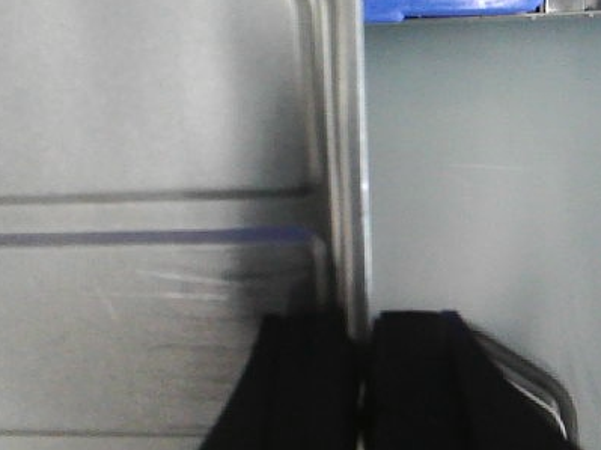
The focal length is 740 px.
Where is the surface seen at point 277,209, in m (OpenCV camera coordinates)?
(-0.004, -0.003, 0.127)

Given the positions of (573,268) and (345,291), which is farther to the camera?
(573,268)

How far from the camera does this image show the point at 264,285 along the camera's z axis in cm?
13.1

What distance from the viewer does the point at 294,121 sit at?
0.406ft

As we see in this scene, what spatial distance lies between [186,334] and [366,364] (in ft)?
0.137

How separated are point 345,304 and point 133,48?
0.182 ft

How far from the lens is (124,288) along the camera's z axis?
0.136 metres

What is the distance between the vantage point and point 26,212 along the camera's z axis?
0.443ft

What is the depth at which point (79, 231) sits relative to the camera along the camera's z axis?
0.134 m

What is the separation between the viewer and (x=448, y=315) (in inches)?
4.51

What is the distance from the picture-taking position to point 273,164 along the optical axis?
0.126 metres

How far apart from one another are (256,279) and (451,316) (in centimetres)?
3.5

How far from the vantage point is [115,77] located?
125 mm

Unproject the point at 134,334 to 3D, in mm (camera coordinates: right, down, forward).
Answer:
(-29, 19, 138)

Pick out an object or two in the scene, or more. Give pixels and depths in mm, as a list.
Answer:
- tray (97, 82): 126 mm

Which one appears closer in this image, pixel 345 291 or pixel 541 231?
pixel 345 291

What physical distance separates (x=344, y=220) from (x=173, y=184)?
3.0cm
